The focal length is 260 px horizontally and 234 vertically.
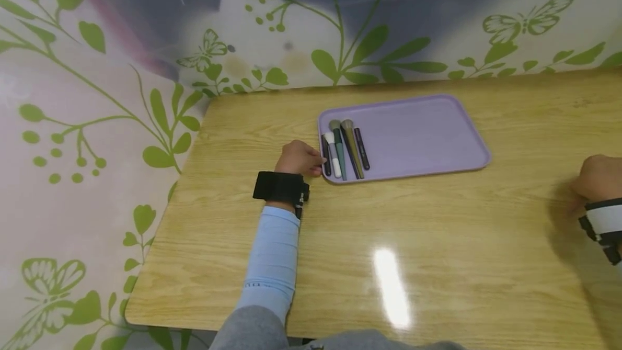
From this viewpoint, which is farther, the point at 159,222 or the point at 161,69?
the point at 161,69

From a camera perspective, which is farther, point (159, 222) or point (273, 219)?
point (159, 222)

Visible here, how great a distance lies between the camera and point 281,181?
0.410 metres

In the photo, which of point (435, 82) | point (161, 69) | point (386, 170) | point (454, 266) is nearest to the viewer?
point (454, 266)

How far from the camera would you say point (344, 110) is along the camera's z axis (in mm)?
593

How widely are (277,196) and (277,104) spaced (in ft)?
1.175

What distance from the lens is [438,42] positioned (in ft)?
1.630

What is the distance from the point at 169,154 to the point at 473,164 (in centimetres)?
58.2

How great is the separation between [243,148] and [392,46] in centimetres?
38.9

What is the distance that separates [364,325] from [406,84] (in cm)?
58.1

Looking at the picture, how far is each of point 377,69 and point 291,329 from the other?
0.563m

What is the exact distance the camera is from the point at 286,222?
399 millimetres

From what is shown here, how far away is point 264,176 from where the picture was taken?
41.2cm

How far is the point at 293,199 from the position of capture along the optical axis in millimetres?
416

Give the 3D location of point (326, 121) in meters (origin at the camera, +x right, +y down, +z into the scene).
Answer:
(0.034, -0.132, 0.583)

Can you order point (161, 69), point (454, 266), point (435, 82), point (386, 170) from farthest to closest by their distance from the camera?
point (435, 82), point (161, 69), point (386, 170), point (454, 266)

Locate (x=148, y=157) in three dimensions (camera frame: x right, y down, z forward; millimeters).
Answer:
(-297, -36, 477)

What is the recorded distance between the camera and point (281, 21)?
0.490m

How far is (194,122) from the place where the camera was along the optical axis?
63.5 cm

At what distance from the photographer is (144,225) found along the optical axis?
1.535 ft

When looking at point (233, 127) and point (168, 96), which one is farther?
point (233, 127)

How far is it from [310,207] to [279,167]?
0.356ft

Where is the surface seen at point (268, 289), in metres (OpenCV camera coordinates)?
(-0.056, 0.168, 0.351)
